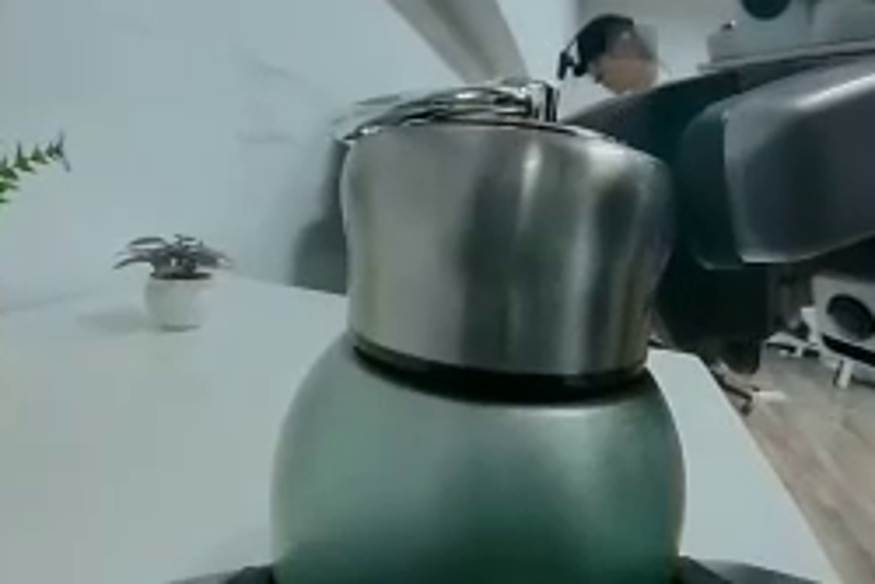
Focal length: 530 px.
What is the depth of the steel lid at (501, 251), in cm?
6.3
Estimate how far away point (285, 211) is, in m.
0.862
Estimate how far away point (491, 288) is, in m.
0.060
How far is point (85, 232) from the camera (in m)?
0.484
